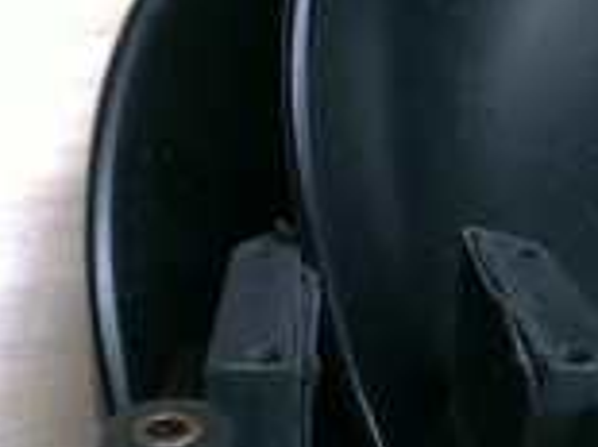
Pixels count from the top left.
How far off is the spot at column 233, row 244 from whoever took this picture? 4.1 inches
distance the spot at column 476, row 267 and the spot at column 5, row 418 2.9 inches
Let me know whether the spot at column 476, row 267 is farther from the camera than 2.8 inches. Yes
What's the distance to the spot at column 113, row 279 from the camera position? 3.4 inches
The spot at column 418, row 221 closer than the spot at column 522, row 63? Yes
